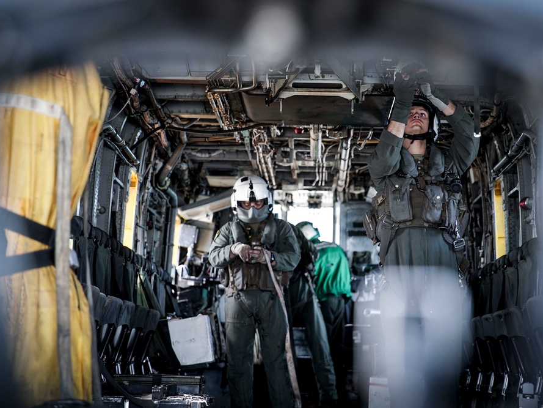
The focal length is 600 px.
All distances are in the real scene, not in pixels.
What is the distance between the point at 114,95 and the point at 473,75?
4624mm

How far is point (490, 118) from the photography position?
6.31 metres

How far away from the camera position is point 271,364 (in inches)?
234

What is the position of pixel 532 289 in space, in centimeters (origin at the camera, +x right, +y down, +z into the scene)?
(201, 65, 465)

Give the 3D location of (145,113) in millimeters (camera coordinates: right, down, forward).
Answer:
(-1427, -1025, 6847)

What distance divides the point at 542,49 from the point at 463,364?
571cm

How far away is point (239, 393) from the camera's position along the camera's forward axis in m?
5.84

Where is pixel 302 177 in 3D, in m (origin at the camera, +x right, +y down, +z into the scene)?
(0.56, -0.48, 10.99)

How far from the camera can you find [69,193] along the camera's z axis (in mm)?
2004

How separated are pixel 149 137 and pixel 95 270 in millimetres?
2822

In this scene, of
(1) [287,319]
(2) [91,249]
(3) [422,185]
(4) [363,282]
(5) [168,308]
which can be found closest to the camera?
(3) [422,185]

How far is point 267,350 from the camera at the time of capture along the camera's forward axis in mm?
6008

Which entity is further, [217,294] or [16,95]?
[217,294]

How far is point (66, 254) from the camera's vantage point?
1.98m

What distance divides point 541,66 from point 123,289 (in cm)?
512

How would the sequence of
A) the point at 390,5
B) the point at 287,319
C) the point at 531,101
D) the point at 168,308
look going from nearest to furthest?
the point at 390,5 < the point at 531,101 < the point at 287,319 < the point at 168,308

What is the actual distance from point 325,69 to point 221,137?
342cm

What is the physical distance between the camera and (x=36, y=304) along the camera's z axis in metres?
2.01

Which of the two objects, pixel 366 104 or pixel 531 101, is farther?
pixel 366 104

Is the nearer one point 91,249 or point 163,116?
point 91,249

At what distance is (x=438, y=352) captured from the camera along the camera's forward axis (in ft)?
13.1

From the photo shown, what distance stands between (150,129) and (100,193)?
1.24 metres

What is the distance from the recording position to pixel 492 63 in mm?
1924
